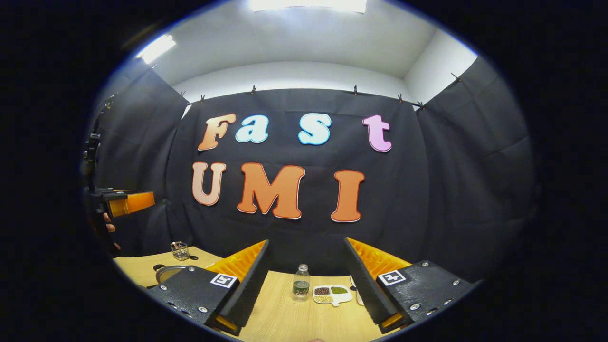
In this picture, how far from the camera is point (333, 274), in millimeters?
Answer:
579 mm
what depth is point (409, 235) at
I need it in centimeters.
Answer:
60.1 cm
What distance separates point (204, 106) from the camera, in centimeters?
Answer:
87.9 cm
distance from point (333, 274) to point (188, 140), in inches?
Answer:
49.6 in
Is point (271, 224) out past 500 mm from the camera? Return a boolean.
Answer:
True
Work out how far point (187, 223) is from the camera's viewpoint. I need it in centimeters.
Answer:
67.8 cm
